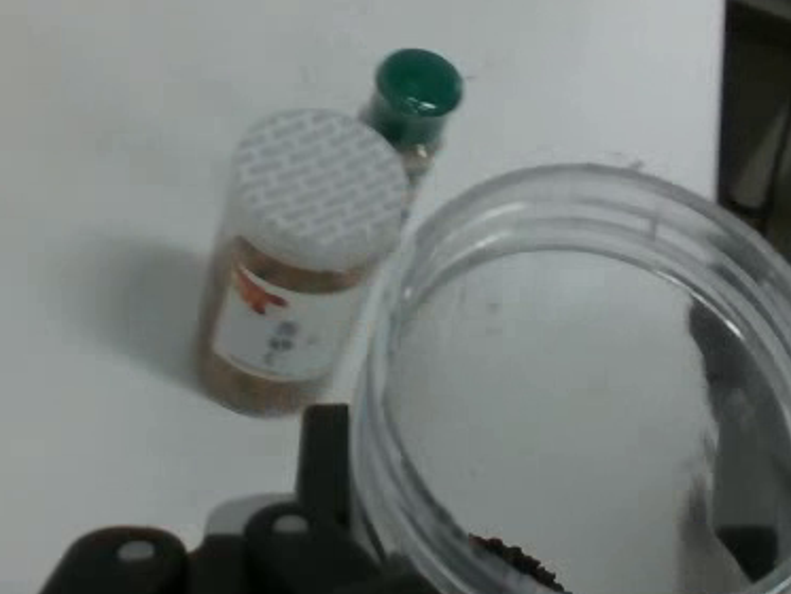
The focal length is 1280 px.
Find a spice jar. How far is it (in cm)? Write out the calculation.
Position in the image: (317, 183)
Opposite edges: (217, 246), (362, 278)
Size in the image = √((362 − 217)² + (278 − 246)²) = 148 px
Physical size ≈ 5.5 cm
Distance = focal length × physical size ÷ size in the image = 1280 × 5.5 ÷ 148 = 47.6 cm
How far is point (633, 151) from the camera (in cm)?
65.7
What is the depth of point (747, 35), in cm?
157.5
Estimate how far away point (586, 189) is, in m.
0.205
